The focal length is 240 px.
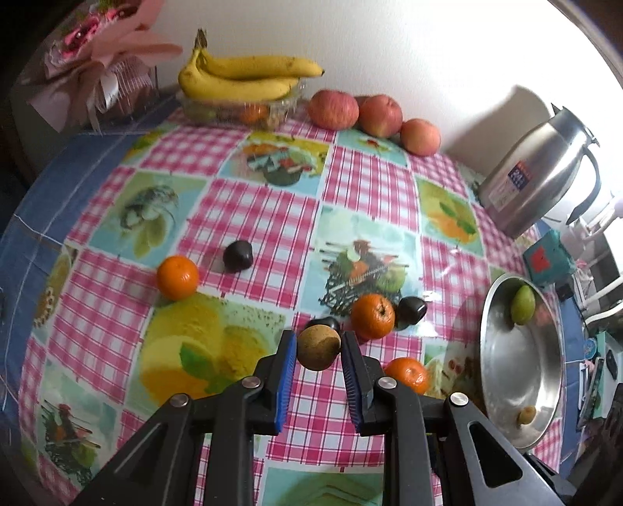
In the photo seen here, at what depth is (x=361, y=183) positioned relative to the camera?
27.8 centimetres

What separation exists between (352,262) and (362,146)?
0.210 m

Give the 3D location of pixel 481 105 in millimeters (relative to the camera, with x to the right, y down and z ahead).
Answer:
(307, -312, 278)

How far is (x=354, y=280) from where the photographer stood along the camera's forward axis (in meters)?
0.221

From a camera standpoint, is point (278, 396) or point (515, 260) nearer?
point (278, 396)

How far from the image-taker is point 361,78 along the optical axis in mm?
305

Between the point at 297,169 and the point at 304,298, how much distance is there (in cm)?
16.1

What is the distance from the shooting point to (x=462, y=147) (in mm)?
370

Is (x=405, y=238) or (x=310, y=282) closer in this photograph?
(x=310, y=282)

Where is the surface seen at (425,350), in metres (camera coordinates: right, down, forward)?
(0.105, 0.073, 0.203)

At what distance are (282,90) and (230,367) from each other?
346mm

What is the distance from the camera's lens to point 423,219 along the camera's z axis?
277mm

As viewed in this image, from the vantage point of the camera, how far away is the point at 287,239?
0.736ft

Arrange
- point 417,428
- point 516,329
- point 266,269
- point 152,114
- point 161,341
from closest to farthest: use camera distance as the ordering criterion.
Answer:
point 417,428 < point 161,341 < point 266,269 < point 516,329 < point 152,114

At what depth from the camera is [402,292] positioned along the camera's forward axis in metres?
0.225

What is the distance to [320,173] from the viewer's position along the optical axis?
10.72 inches

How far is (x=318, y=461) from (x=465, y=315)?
0.213 metres

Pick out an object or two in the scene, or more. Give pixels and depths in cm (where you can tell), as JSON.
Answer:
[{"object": "tablecloth", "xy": [273, 218], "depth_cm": 23.1}, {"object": "small brown round fruit", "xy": [317, 347], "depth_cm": 12.1}, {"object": "dark plum", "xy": [238, 255], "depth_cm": 18.9}, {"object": "orange", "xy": [373, 316], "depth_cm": 17.7}, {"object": "steel kettle", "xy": [541, 167]}, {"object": "pink bouquet", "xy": [97, 55]}]
